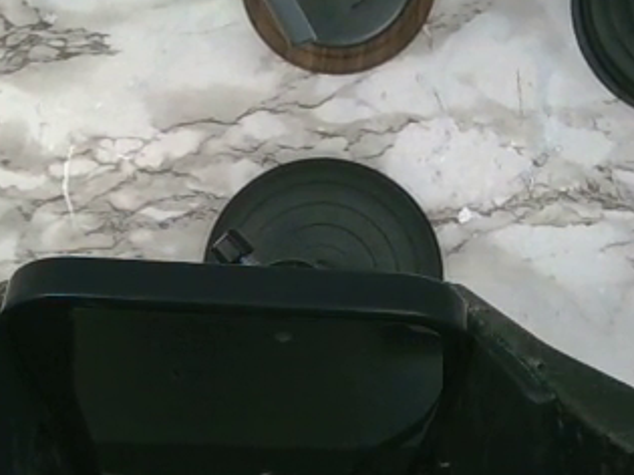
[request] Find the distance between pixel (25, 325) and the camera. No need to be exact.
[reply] 11 centimeters.
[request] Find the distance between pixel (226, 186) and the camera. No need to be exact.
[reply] 38 centimeters.
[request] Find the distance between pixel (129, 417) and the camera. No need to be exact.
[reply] 14 centimeters.
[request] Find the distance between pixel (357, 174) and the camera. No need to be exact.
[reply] 37 centimeters.
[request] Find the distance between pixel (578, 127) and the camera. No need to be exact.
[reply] 38 centimeters.
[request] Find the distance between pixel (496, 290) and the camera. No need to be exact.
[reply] 38 centimeters.
